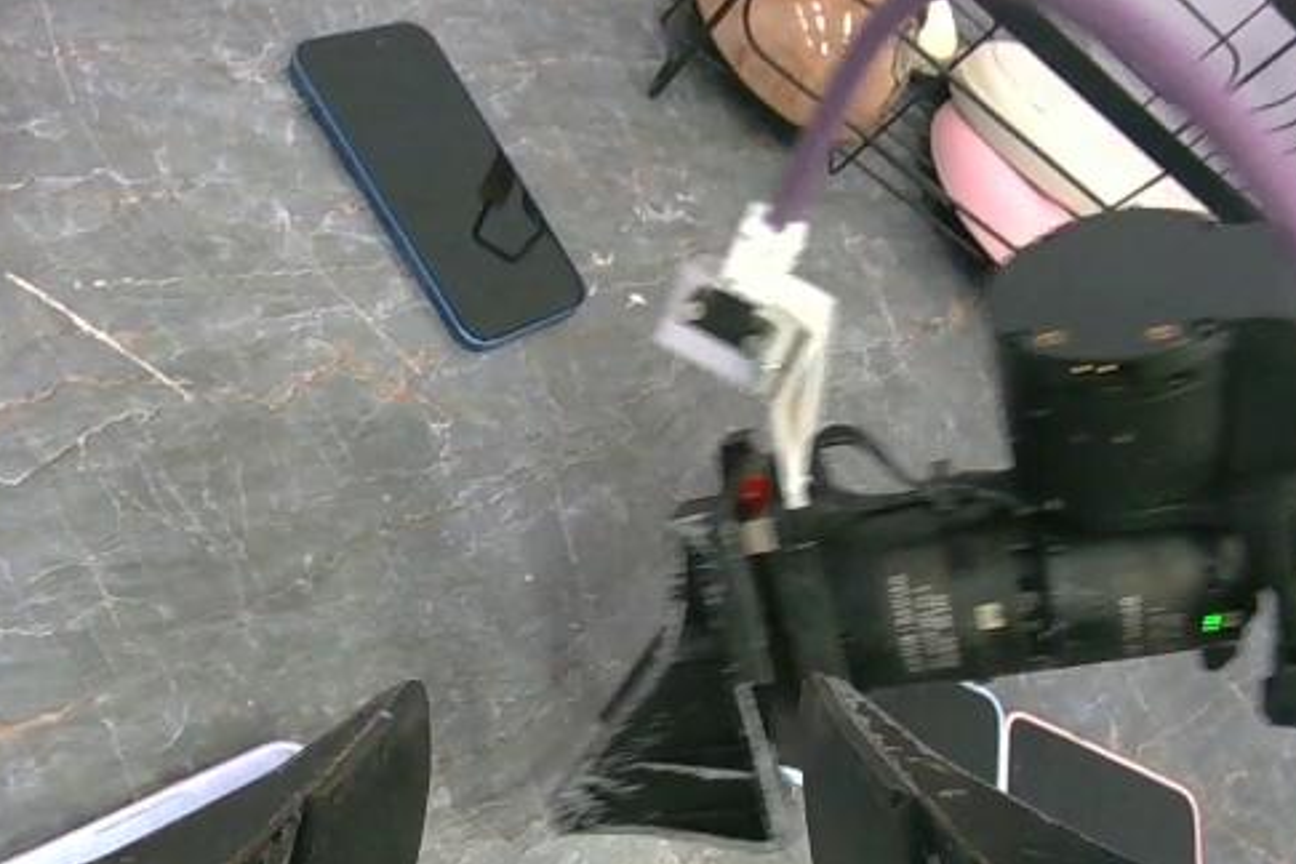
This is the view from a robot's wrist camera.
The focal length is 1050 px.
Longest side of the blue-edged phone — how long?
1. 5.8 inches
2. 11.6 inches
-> 1.
